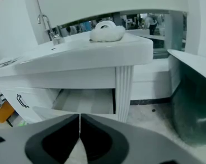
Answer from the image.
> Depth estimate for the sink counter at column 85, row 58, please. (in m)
Approximately 0.175 metres.
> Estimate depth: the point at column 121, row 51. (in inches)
Approximately 6.4 inches.
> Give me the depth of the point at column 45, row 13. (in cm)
Approximately 56.1 centimetres.
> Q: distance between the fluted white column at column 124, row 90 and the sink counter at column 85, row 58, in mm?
Approximately 160 millimetres.
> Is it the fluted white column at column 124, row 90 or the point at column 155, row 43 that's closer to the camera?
The fluted white column at column 124, row 90.
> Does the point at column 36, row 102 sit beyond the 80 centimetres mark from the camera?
No.
